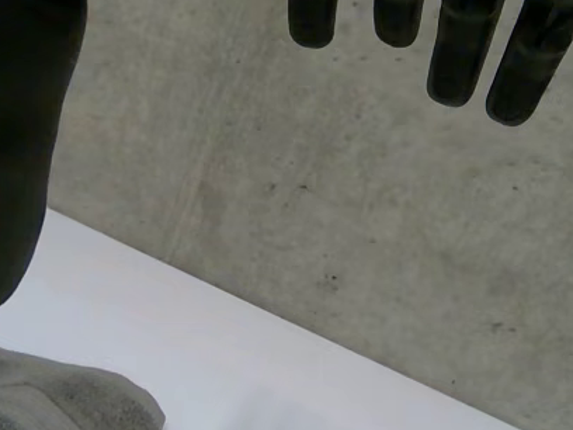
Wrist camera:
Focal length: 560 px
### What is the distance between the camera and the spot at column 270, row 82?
26 inches.

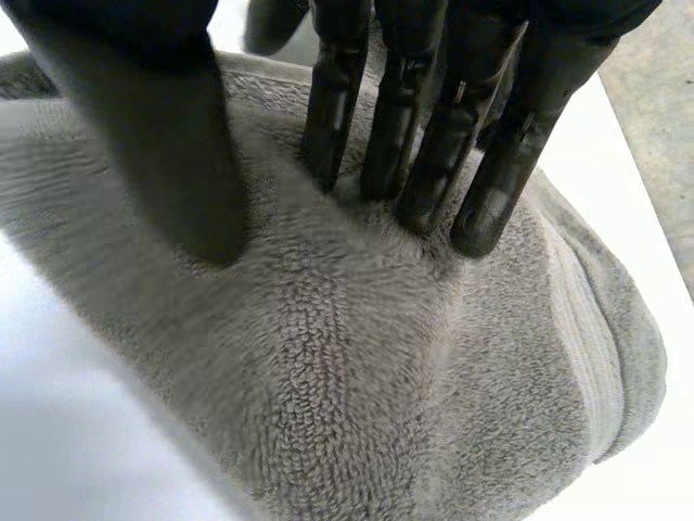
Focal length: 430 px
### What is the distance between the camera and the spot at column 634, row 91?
27 inches.

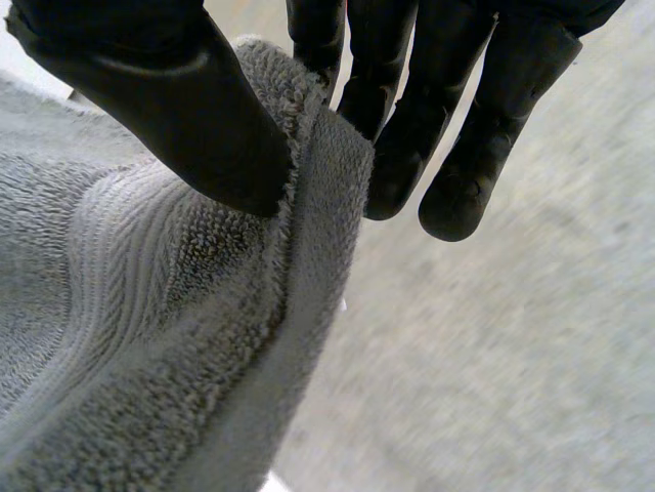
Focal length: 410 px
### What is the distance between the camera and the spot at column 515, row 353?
21 inches.

